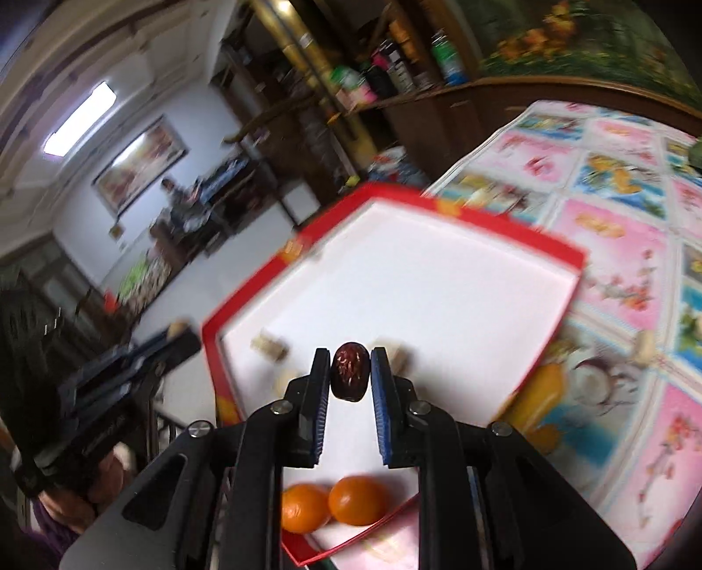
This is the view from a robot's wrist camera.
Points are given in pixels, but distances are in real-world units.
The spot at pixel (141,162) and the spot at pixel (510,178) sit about eighteen feet from each other.
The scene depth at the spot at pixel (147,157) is eleven feet.
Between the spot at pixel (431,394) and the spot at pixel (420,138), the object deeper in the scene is the spot at pixel (420,138).
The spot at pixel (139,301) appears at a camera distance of eleven feet.
